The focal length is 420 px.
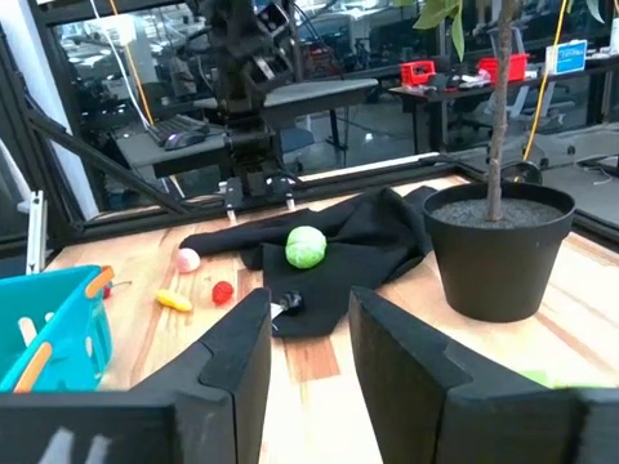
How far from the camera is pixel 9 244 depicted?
0.73 meters

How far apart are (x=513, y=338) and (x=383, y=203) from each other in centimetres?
24.9

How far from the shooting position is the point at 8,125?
2.104 feet

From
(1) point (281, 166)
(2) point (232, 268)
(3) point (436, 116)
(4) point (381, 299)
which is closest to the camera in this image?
(4) point (381, 299)

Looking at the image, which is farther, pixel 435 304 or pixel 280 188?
pixel 280 188

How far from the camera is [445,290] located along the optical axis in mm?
410

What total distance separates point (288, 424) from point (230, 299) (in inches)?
7.94

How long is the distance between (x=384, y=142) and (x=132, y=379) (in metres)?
3.37

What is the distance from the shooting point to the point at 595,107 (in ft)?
10.78

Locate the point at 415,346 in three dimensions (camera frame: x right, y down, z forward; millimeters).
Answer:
(18, 20, 73)

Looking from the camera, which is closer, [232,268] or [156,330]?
[156,330]

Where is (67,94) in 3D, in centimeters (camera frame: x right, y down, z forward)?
(-200.9, -114.3, 330.3)

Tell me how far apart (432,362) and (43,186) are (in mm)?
787

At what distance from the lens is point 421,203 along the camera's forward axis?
0.62 meters

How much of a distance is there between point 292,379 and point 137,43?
367.4cm

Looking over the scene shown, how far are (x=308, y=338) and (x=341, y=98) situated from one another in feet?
3.46

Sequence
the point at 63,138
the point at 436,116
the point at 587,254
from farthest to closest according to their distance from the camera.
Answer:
the point at 436,116 → the point at 63,138 → the point at 587,254

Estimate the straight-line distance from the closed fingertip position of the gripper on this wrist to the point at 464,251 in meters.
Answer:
0.28

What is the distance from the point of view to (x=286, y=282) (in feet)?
1.59

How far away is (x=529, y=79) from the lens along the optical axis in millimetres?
2142

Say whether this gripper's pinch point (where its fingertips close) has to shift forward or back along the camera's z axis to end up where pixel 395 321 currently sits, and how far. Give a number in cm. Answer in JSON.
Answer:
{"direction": "back", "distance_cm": 2.5}

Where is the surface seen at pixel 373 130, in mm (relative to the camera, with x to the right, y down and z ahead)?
(518, -834, 3496)

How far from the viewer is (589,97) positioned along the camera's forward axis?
328.6cm

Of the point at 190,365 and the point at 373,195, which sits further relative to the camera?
the point at 373,195

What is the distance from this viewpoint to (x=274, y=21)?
56.9 centimetres

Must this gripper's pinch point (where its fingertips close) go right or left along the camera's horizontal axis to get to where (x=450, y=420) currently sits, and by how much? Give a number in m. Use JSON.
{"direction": "right", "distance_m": 0.017}

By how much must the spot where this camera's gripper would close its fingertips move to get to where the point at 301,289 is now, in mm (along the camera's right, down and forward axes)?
(-12, 45, 357)
